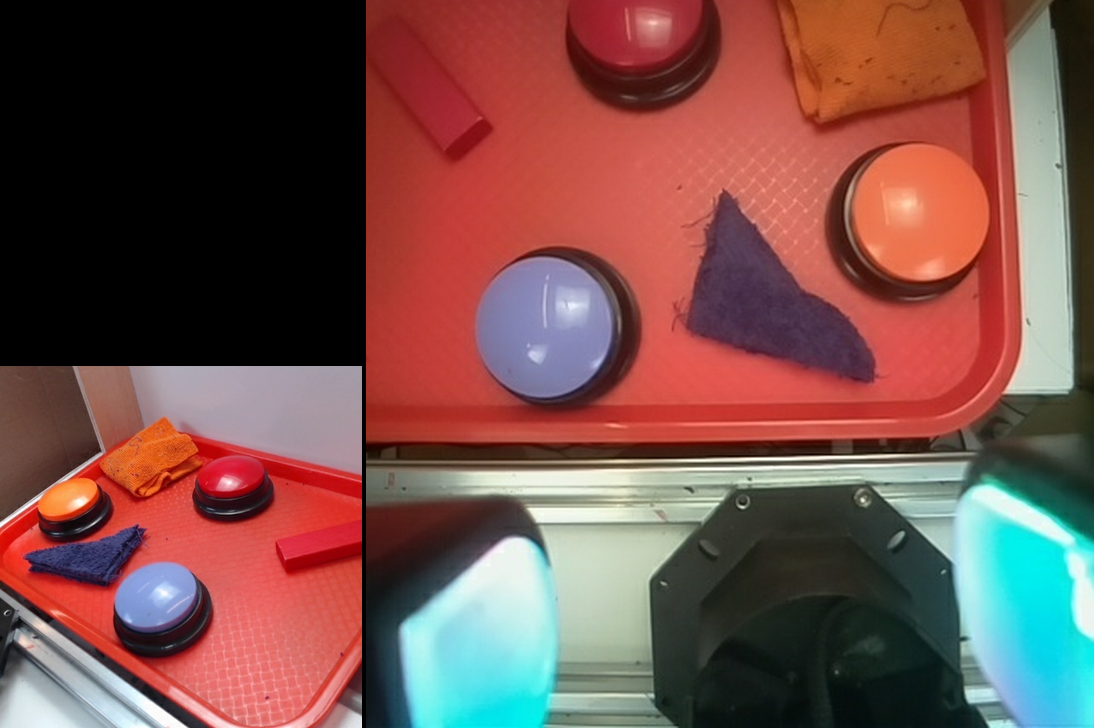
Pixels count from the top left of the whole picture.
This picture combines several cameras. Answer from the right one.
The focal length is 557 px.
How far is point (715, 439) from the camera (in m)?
0.291
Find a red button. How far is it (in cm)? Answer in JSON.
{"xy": [644, 22], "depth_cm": 27.3}
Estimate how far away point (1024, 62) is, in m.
0.319
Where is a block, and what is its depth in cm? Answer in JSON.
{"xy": [425, 84], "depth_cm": 29.4}
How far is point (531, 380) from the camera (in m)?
0.271
